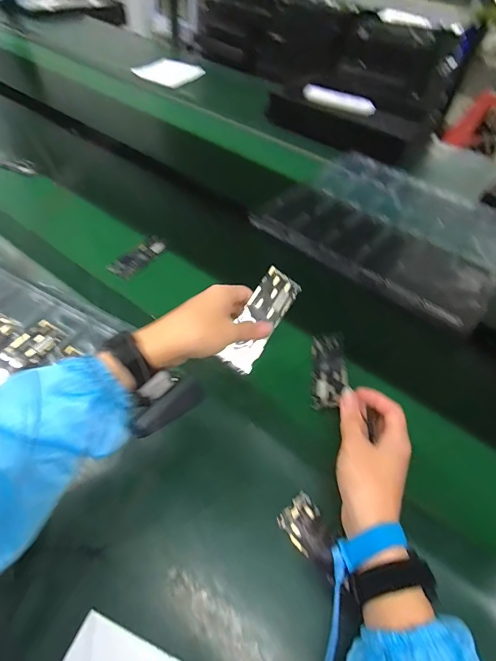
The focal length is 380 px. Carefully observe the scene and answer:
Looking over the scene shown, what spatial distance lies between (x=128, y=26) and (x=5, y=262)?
1.84 meters

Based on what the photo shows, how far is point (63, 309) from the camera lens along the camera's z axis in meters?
0.55

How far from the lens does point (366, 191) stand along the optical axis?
2.756ft

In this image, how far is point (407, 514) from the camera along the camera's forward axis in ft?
1.42

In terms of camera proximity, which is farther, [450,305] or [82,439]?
[450,305]

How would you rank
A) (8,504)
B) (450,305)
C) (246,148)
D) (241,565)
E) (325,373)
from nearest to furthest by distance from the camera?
(8,504), (241,565), (325,373), (450,305), (246,148)

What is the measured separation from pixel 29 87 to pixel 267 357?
5.227 ft

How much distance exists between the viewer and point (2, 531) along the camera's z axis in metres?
0.29

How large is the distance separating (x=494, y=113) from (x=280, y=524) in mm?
2789

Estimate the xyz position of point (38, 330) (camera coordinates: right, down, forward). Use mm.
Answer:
(-291, 0, 524)

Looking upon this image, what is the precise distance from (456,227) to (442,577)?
0.63 metres

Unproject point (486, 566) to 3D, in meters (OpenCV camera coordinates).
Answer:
(0.242, 0.240, 0.384)

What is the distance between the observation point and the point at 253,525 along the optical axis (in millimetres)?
401

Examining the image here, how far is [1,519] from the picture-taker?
0.28m

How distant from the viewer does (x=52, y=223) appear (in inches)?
33.33

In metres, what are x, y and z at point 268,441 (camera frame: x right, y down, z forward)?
(0.025, 0.133, 0.454)

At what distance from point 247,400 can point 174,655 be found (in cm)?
25.4

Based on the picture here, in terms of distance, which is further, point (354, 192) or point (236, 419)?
point (354, 192)

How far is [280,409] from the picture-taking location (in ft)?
1.56

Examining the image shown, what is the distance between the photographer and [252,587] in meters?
0.36

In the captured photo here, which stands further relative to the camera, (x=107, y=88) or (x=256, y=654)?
(x=107, y=88)

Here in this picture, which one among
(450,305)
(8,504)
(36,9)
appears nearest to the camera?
(8,504)

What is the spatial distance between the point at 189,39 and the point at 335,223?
52.91 inches
